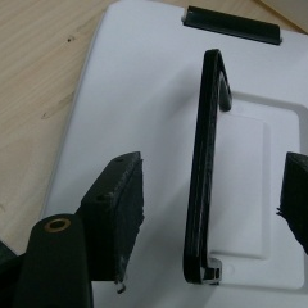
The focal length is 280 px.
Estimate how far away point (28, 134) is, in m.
0.171
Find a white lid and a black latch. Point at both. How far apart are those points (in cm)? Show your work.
White lid: at (136, 96), depth ≈ 16.7 cm
Black latch: at (231, 23), depth ≈ 19.3 cm
Gap across the image ≈ 8.3 cm
Depth gap = 19.3 − 16.7 = 2.6 cm
Straight-line distance = √(gap across the image² + depth gap²) = √(8.3² + 2.6²) = 8.7 cm
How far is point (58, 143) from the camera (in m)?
0.172
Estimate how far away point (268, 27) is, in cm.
19.7
